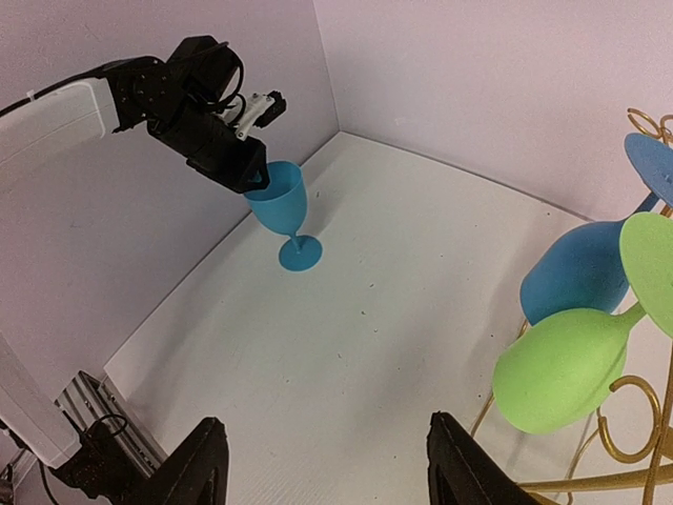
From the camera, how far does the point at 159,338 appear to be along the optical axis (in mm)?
554

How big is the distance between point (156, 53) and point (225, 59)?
0.551 ft

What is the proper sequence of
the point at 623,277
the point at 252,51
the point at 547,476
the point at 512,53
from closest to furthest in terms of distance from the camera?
the point at 623,277
the point at 547,476
the point at 512,53
the point at 252,51

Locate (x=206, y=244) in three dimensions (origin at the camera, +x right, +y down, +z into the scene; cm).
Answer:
(-22.5, -1.5, 64.0)

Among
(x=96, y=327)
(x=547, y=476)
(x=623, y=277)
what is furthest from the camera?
(x=96, y=327)

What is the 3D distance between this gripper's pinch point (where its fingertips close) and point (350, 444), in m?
0.367

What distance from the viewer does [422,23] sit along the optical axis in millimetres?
505

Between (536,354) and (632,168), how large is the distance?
46.8 centimetres

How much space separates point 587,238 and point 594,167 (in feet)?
1.289

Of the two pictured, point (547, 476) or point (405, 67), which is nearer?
point (547, 476)

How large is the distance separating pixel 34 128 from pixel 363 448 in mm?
475

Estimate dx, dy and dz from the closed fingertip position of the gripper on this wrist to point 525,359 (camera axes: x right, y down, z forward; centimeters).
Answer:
(13.4, 2.0, 12.1)

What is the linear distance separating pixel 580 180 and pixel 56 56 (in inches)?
31.70

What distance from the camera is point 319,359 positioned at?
19.18 inches

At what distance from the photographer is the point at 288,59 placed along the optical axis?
23.94 inches

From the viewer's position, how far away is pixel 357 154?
749 mm

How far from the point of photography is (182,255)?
60.2 cm

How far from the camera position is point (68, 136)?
0.229m

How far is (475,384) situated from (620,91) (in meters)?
0.471

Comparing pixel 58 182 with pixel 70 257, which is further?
pixel 70 257

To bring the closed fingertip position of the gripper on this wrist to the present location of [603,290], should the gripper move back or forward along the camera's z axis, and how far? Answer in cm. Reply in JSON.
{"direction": "forward", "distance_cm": 11.5}

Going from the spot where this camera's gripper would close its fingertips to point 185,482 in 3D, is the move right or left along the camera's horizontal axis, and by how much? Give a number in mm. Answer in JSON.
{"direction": "left", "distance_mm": 30}

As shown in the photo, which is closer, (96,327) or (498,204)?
(96,327)

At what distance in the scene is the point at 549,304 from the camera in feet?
0.819

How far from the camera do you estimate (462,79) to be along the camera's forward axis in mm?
541

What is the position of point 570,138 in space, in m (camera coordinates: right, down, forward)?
(0.396, -0.188, 0.483)

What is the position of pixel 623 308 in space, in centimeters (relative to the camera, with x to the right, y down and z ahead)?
(45.5, 8.6, 42.8)
